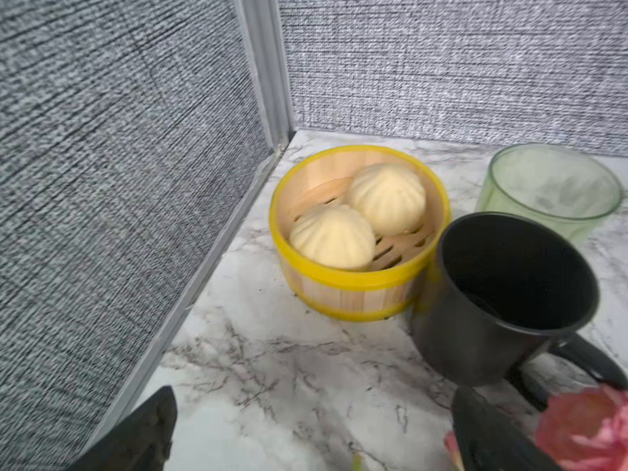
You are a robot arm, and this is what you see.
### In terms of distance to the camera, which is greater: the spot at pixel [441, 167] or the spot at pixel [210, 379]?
spot at pixel [441, 167]

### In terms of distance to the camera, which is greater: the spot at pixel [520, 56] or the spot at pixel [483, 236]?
spot at pixel [520, 56]

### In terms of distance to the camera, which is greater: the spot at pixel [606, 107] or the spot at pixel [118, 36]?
spot at pixel [606, 107]

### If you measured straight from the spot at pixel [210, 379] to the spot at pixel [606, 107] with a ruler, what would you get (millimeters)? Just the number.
541

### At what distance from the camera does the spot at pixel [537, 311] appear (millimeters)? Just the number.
186

